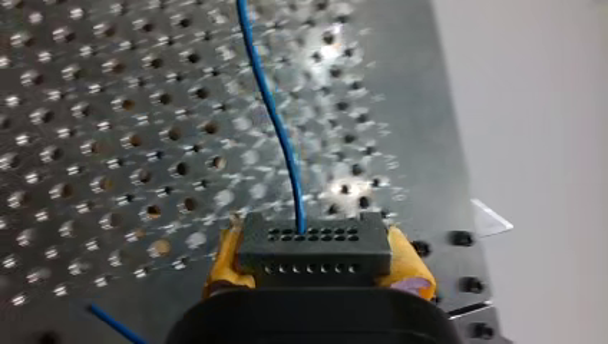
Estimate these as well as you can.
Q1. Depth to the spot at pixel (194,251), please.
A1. 9 in

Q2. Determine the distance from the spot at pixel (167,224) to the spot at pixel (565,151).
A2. 10 in

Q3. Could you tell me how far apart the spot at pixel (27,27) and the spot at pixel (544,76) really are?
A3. 12 in

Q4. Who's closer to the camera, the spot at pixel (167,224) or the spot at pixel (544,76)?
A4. the spot at pixel (167,224)

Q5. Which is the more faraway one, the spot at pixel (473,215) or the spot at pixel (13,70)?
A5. the spot at pixel (473,215)

